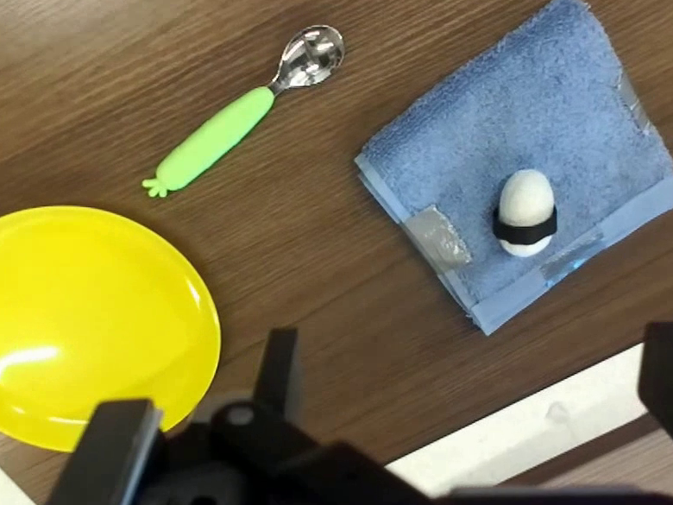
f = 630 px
distance from the yellow plate @ <70, 325> to the surface at <320, 137> (m) ... 0.215
depth at the surface at <320, 137> (m) ... 0.417
the yellow plate @ <70, 325> camera distance (m) ... 0.444
